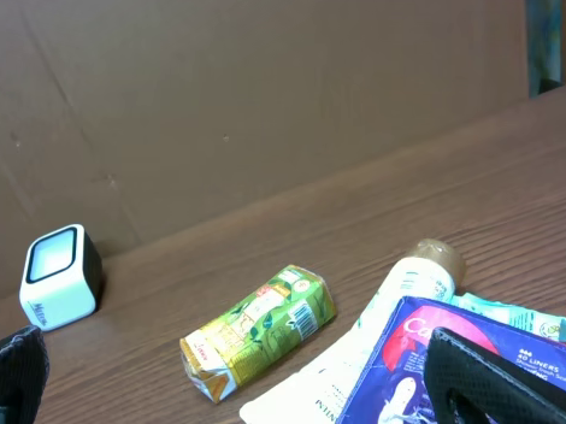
required lateral move for the green packet at (x=552, y=327):
right
the green packet at (x=552, y=327) forward separation from the fingertips along the gripper's axis:
11.5cm
